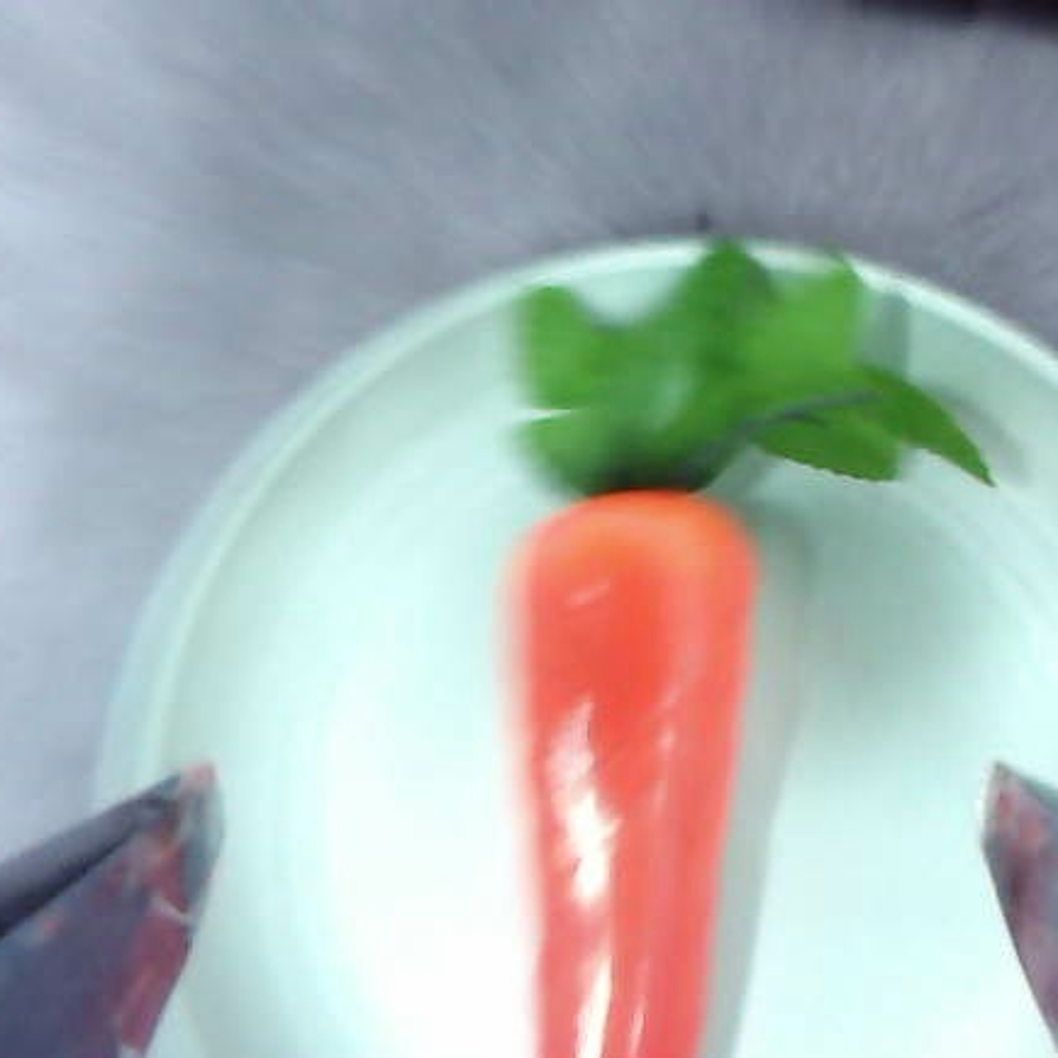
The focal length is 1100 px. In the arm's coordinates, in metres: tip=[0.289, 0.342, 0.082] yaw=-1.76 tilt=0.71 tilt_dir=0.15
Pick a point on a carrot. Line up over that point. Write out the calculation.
Carrot: pixel (635, 730)
Going straight down, the gripper lands at: (712, 831)
Error right in the picture ≈ -0.007 m
Error up in the picture ≈ 0.013 m
Picture right, in the arm's axes = (cos(yaw), sin(yaw)) = (cos(-1.76), sin(-1.76)) = (-0.188, -0.982)
Picture up, in the arm's axes = (-sin(yaw), cos(yaw)) = (0.982, -0.188)
Move = error right · picture right + error up · picture up = -0.007 · (-0.188, -0.982) + 0.013 · (0.982, -0.188) = (0.014, 0.004) m
New position = tip + move = (0.289, 0.342) + (0.014, 0.004) = (0.303, 0.346) m
Distance to move = √(0.014² + 0.004²) = 0.015 m
Lined up before the move (within 0.02 m)? 0.015 < 0.02, so yes
